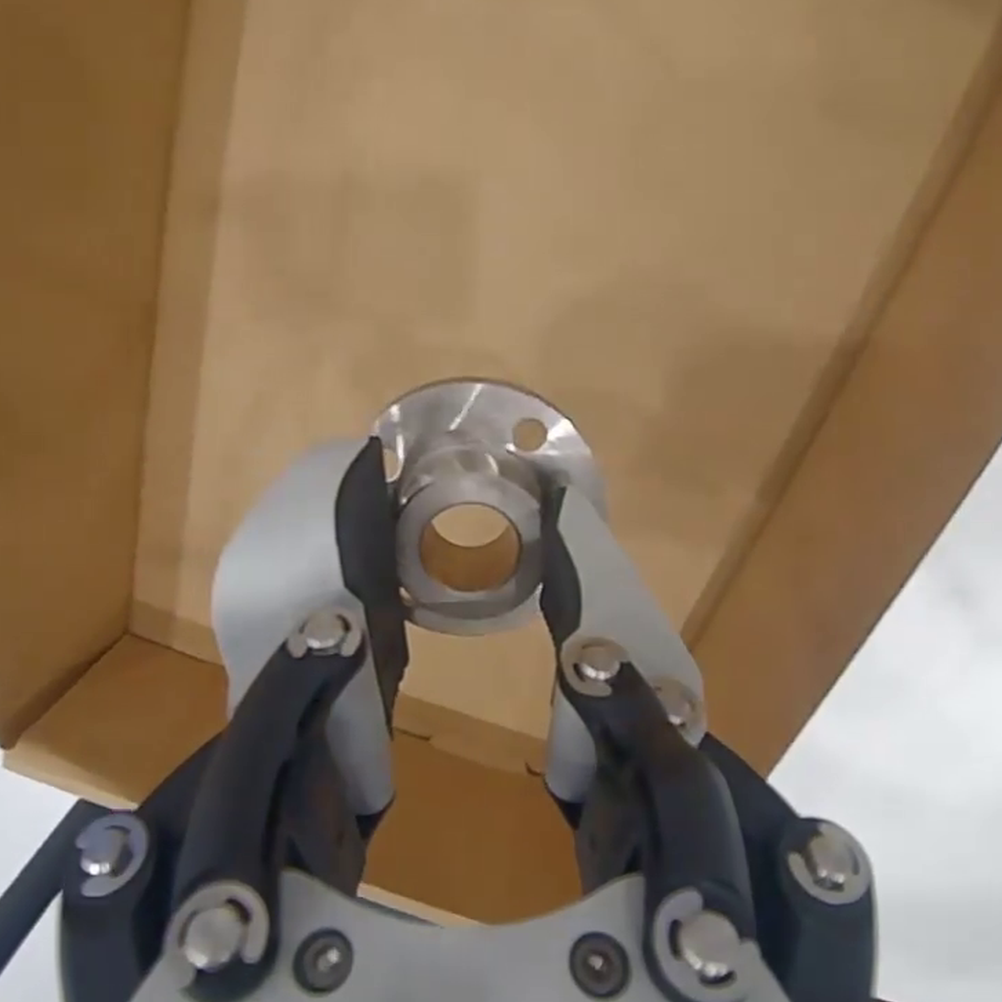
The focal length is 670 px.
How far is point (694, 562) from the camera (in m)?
0.202
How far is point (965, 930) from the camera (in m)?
0.255
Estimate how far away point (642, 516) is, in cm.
20.3
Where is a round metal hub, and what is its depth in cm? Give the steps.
Location: (461, 440)
Edges: (474, 380), (518, 624)
Span in pixels = √((518 - 474)² + (624 - 380)²) = 248 px
Physical span ≈ 5.0 cm
Depth = focal length × physical span / span in pixels = 670 × 5.0 / 248 = 13.5 cm
